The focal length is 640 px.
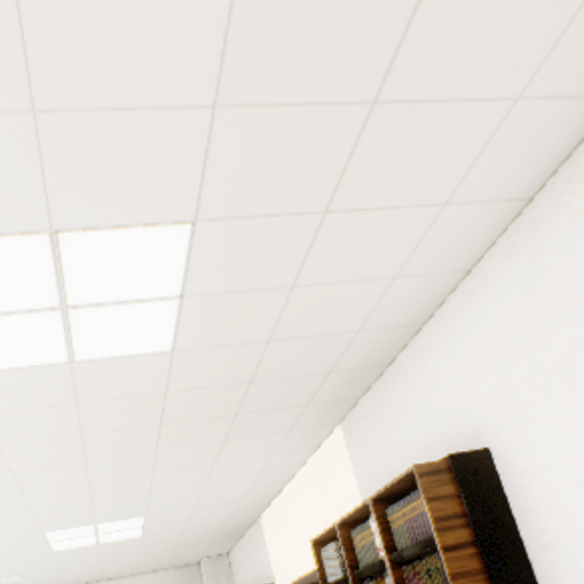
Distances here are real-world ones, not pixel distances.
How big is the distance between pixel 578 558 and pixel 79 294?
2.30 metres

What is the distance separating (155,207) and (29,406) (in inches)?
65.3

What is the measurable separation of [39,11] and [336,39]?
0.77m

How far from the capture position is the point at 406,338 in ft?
12.3

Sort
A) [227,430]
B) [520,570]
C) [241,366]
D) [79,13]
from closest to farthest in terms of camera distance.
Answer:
[79,13]
[520,570]
[241,366]
[227,430]

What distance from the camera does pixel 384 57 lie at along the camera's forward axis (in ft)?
6.57

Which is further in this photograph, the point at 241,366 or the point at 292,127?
the point at 241,366

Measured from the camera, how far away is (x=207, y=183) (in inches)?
87.7

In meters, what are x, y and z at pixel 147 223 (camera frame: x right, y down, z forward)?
(-0.52, -0.22, 2.31)

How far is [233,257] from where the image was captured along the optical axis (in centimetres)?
263

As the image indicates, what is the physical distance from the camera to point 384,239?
9.21ft

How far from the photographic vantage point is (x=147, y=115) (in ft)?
6.31

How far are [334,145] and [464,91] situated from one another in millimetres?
418

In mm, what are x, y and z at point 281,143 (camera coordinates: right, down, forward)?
(-46, -446, 2169)

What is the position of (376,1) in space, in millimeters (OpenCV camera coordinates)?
(198, -712, 1842)

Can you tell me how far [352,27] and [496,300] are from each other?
160cm

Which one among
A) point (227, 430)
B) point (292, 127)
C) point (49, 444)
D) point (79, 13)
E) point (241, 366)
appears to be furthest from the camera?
point (227, 430)

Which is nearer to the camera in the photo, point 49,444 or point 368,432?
point 49,444

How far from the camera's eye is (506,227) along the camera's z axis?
2.99 metres

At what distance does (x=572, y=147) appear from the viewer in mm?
2616

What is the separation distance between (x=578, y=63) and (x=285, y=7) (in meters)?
1.01

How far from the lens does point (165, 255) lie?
2495mm
